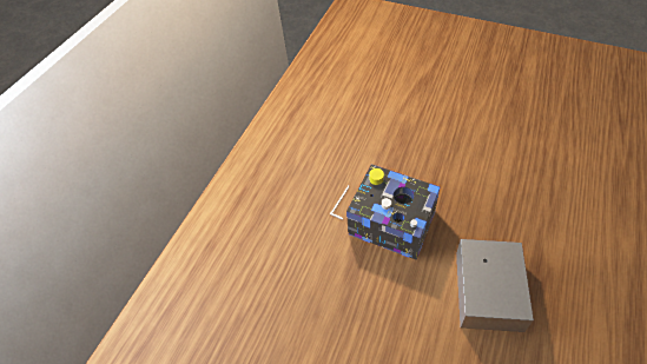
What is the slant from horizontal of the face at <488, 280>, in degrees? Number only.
0
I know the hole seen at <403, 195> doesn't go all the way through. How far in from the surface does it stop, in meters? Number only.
0.024
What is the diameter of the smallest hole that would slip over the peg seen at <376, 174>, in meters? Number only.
0.021
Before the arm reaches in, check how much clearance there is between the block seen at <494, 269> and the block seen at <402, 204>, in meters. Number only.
0.053
